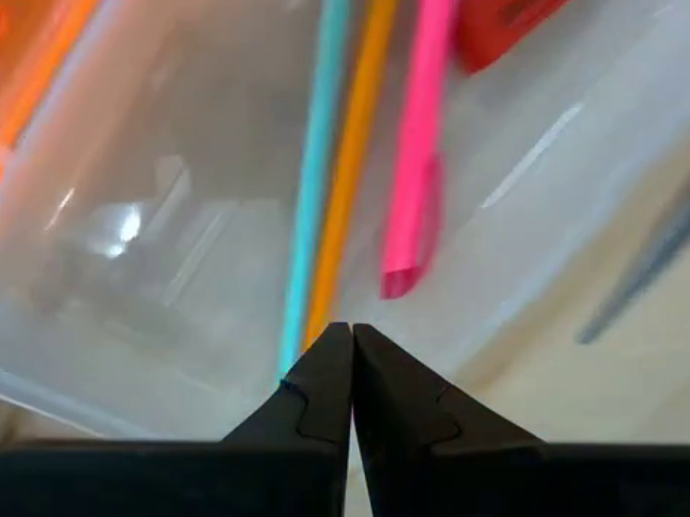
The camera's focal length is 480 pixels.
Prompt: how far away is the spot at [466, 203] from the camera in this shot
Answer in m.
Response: 0.180 meters

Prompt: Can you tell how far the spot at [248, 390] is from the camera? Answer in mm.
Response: 195 millimeters

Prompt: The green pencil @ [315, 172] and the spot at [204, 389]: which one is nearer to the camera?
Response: the green pencil @ [315, 172]

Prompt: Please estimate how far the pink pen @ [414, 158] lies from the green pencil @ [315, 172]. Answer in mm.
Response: 32 millimeters

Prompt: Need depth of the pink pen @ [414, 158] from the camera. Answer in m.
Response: 0.156 meters

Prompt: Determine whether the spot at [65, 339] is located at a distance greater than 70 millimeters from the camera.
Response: yes

